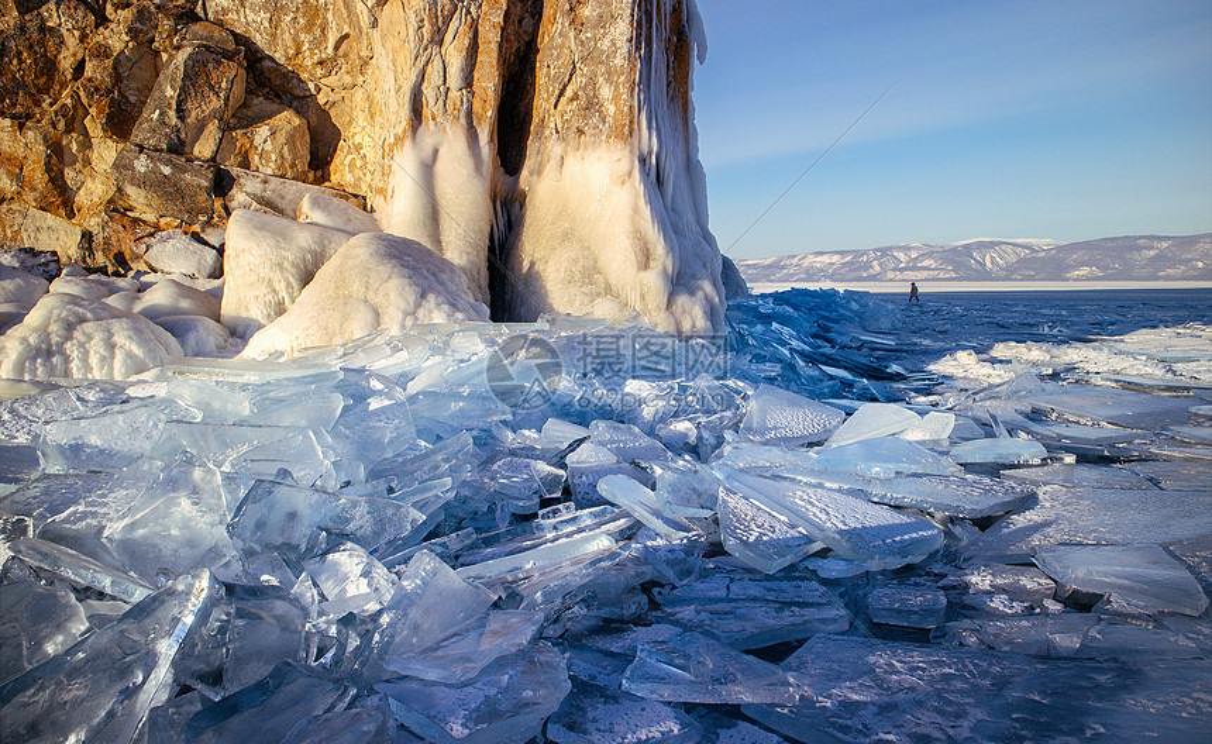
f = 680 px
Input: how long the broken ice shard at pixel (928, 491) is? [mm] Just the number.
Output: 1673
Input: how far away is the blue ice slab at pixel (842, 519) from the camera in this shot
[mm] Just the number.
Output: 4068
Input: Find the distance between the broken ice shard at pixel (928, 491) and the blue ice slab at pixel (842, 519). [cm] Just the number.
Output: 86
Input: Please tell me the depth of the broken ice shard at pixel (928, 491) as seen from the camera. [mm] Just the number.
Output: 4515
